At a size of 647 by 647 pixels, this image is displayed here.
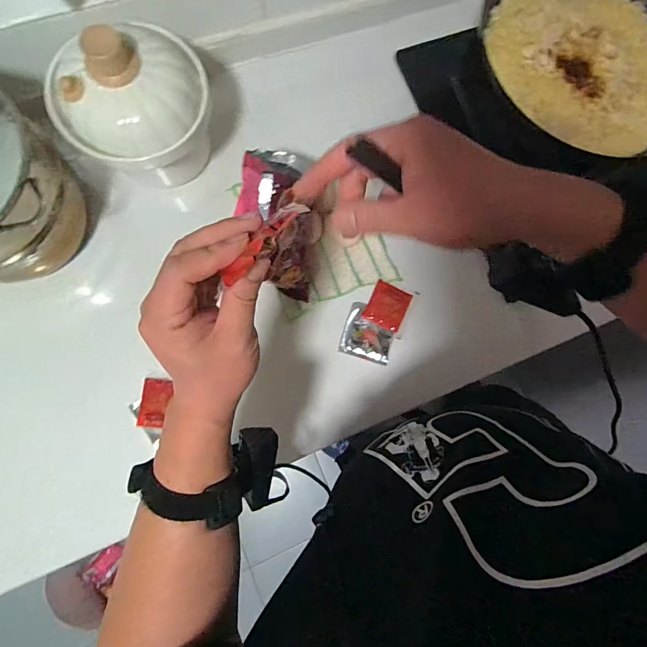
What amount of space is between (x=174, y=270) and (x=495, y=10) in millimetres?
577

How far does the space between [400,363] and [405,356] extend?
0.013m

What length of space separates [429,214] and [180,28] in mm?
588

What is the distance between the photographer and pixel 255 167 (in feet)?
1.587

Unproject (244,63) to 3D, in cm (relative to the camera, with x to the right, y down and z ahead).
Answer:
(-11.4, -39.0, 62.8)

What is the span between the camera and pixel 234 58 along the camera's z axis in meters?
0.621

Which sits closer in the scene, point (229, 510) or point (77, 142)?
point (229, 510)

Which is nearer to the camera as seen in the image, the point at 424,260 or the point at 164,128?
the point at 164,128

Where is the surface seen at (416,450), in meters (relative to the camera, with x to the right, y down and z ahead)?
(0.081, 0.109, 0.334)

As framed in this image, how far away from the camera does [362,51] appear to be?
64.3cm

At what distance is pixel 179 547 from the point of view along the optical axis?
0.298m

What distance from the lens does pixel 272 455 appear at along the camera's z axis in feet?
1.210

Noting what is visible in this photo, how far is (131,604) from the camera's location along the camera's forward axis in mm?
299

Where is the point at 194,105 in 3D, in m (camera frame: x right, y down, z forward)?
(-0.148, -0.257, 0.498)

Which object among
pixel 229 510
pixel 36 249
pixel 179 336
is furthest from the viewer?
pixel 36 249

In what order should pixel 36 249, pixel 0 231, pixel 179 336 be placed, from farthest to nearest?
pixel 36 249 → pixel 0 231 → pixel 179 336

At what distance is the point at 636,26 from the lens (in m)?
0.535

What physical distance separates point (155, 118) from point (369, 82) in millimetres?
362

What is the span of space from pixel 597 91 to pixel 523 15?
0.470 feet

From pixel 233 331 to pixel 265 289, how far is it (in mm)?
299

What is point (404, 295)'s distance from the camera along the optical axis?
1.911 ft

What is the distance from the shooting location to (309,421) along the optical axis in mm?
552

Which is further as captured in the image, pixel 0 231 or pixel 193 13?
pixel 193 13
